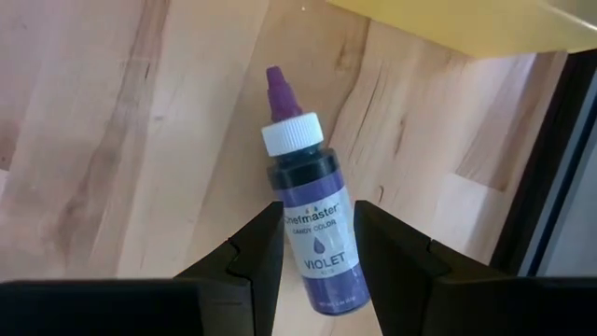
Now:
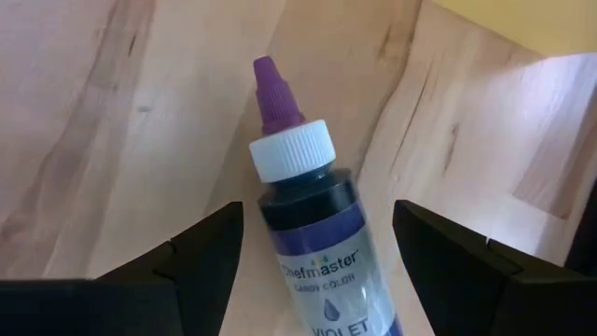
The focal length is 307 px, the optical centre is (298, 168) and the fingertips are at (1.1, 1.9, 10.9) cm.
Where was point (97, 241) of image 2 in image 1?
[131, 213]
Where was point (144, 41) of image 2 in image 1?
[155, 67]
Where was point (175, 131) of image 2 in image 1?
[183, 132]
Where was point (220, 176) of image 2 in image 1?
[218, 162]
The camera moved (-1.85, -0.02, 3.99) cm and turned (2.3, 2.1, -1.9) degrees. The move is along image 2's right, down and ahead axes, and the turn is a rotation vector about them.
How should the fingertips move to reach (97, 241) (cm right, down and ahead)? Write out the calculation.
In image 1: (131, 213)
Lens distortion: small
Corrected for the turn = (131, 213) rotated by (-2.3, -2.1, 1.9) degrees = (113, 221)
Disparity in y = 221 - 241 = -20 px
Pixels from centre = 221 - 168 = 53 px
Depth = (focal length * move down - pixels from centre * move ahead) / disparity = (307 * (-0.02) - 53 * 3.99) / (-20) = (-6.14 - 211.47) / (-20) = -217.61 / (-20) = 10.9 cm
Right of the camera = (x - centre x) * depth / focal length = (97 - 298) * 10.9 / 307 = -7.1 cm
Down from the camera = (y - centre y) * depth / focal length = (241 - 168) * 10.9 / 307 = 2.6 cm
Offset = (right, down, depth) - fingertips = (-7.1, 2.6, 10.9) - (1.1, 1.9, 10.9) = (-8.2, 0.7, 0.0) cm
Would closing now pinch that exact spot? no
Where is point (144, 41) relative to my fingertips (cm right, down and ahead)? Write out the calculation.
In image 1: (155, 67)
Lens distortion: small
Corrected for the turn = (155, 67) rotated by (-2.3, -2.1, 1.9) degrees = (146, 74)
Disparity in y = 74 - 41 = 33 px
Pixels from centre = 74 - 168 = -94 px
Depth = (focal length * move down - pixels from centre * move ahead) / disparity = (307 * (-0.02) - (-94) * 3.99) / 33 = (-6.14 - (-375.06)) / 33 = 368.92 / 33 = 11.2 cm
Right of the camera = (x - centre x) * depth / focal length = (144 - 298) * 11.2 / 307 = -5.6 cm
Down from the camera = (y - centre y) * depth / focal length = (41 - 168) * 11.2 / 307 = -4.6 cm
Offset = (right, down, depth) - fingertips = (-5.6, -4.6, 11.2) - (1.1, 1.9, 10.9) = (-6.7, -6.5, 0.3) cm
Would closing now pinch that exact spot? no
